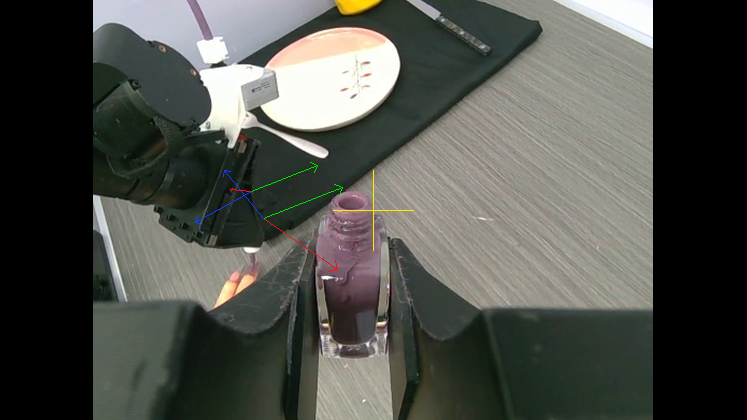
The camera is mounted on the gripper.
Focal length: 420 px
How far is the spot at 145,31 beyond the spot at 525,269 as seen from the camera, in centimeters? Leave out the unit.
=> 18.2
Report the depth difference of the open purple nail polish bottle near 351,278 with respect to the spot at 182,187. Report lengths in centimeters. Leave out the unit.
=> -20.6
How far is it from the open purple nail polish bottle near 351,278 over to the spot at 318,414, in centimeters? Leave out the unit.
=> 31.0
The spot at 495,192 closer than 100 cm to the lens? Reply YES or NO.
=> YES
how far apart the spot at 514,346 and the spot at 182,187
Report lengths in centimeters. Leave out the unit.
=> 32.6
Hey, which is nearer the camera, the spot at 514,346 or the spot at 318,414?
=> spot at 514,346
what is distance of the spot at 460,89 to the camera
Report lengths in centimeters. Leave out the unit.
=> 53.4
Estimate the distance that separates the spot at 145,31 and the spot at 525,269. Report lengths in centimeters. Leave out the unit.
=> 60.1
